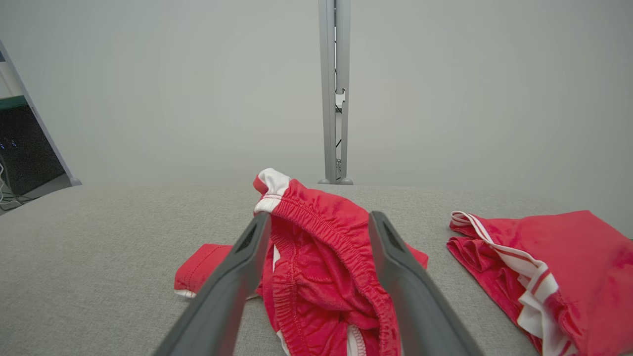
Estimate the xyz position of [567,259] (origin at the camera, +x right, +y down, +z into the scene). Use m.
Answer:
(0.247, 0.080, 0.226)

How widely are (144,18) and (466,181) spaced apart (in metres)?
1.011

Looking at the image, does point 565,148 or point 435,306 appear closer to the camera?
point 435,306

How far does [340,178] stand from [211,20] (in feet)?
1.837

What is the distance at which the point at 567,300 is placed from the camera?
0.172 meters

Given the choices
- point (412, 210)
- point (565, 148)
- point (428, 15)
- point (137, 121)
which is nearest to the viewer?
point (412, 210)

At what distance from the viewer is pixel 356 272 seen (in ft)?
0.588

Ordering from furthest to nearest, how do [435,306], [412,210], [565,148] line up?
[565,148] → [412,210] → [435,306]

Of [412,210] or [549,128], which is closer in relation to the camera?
[412,210]

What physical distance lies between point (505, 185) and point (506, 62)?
13.61 inches

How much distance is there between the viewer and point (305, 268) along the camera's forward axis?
0.632 ft

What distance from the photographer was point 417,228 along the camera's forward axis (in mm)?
325

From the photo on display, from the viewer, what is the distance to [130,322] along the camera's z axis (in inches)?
8.54

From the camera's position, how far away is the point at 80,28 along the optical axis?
2.156 feet

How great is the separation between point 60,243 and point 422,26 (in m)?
0.796

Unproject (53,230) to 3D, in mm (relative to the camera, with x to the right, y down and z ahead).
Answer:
(-403, 81, 361)

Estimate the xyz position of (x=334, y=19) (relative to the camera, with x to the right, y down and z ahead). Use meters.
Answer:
(0.050, -0.390, 0.598)

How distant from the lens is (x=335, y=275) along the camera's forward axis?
18.7 cm

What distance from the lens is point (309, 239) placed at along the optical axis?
0.670ft

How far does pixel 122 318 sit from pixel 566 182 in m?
1.024

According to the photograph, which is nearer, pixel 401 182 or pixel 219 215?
pixel 219 215

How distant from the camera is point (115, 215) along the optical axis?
38.6 cm

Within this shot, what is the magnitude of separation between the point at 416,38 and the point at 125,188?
73.9 centimetres
